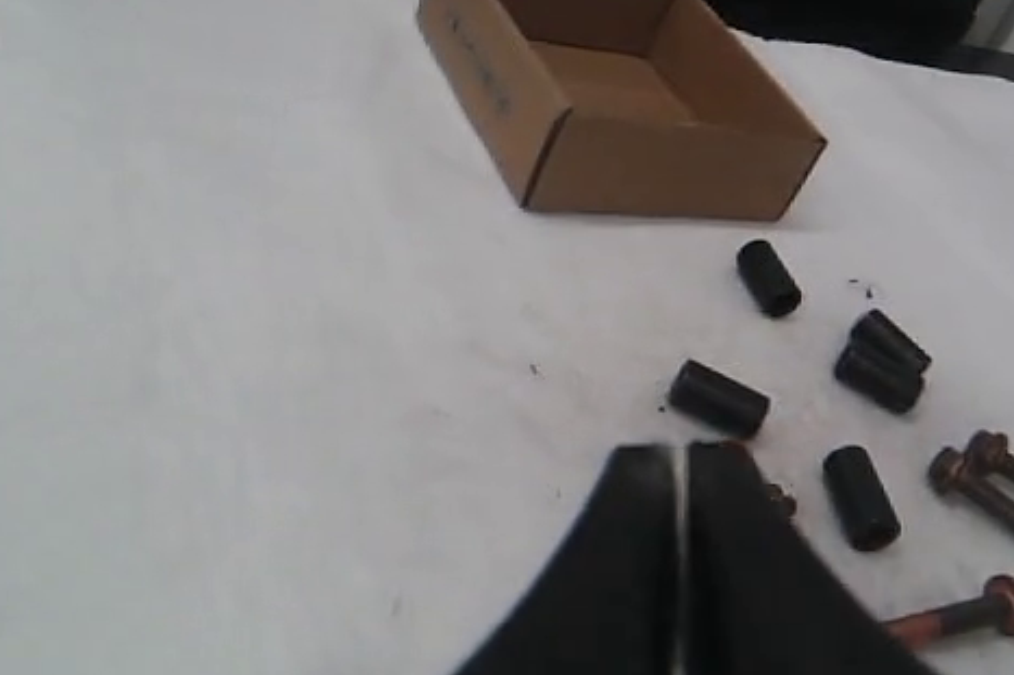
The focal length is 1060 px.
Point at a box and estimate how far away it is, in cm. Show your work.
Location: (669, 168)
Endpoints: (430, 53), (822, 150)
Size in pixels = √((822 − 430)² + (150 − 53)²) = 404 px
Actual size ≈ 16.9 cm
Distance = focal length × actual size ÷ size in pixels = 1060 × 16.9 ÷ 404 = 44.3 cm
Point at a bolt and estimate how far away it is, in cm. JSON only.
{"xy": [960, 615], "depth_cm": 31.8}
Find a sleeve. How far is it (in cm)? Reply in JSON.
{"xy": [719, 396], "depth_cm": 33.9}
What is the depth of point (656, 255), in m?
0.396
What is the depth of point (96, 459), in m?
0.255
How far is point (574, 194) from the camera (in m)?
0.390
